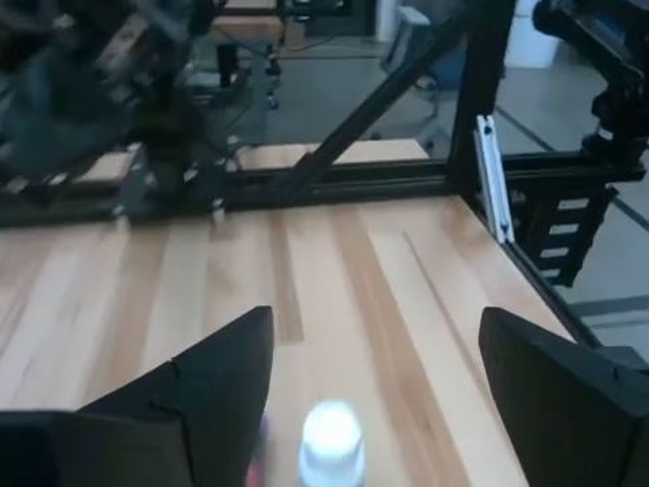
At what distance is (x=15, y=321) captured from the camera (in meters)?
0.393

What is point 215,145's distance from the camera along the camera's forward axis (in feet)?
1.704

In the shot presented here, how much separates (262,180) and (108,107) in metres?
0.269

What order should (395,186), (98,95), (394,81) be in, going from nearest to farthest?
(98,95), (394,81), (395,186)

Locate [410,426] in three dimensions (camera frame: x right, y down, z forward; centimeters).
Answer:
(6.1, 13.0, 30.5)

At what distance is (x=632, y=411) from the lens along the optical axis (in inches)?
2.29

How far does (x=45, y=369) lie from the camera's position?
1.145 feet

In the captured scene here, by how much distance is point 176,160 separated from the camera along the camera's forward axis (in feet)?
1.613

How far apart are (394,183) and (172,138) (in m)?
0.267

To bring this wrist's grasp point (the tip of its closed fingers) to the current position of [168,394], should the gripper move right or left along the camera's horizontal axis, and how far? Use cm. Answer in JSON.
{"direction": "left", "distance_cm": 3.8}

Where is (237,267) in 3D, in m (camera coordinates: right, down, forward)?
(-0.088, 0.024, 0.450)

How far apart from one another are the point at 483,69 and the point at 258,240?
311mm

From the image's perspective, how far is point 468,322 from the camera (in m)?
0.384

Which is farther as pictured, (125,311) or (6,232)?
(6,232)

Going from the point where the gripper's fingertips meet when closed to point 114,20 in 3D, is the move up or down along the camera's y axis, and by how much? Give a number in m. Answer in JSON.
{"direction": "up", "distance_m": 0.159}

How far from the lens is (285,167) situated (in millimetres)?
608

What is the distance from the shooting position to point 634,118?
54.3 centimetres

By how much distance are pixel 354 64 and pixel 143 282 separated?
370.1cm

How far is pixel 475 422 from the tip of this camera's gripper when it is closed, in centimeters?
24.3

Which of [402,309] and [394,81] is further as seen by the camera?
[394,81]

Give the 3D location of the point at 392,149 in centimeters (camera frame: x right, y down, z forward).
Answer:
(10.2, -14.0, 64.9)

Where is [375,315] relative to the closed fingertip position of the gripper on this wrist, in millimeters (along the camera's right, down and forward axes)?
(30, 45, 285)

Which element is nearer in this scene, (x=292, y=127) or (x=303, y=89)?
(x=292, y=127)

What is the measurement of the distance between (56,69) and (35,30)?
4.0cm

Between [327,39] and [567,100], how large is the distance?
2.036 meters

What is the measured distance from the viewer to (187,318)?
39.4 centimetres

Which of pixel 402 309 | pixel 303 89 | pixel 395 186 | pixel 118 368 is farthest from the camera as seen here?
pixel 303 89
